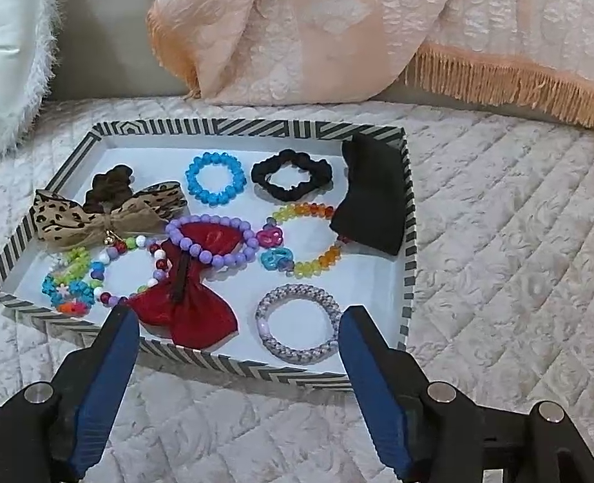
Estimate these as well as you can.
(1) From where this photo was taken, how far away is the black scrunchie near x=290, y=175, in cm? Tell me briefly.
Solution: Estimated at 36.2 cm.
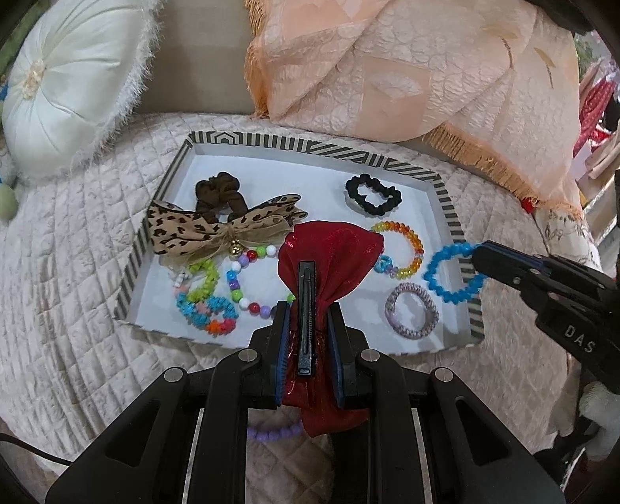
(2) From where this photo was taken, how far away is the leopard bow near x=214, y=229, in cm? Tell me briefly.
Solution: Estimated at 20.0 cm.
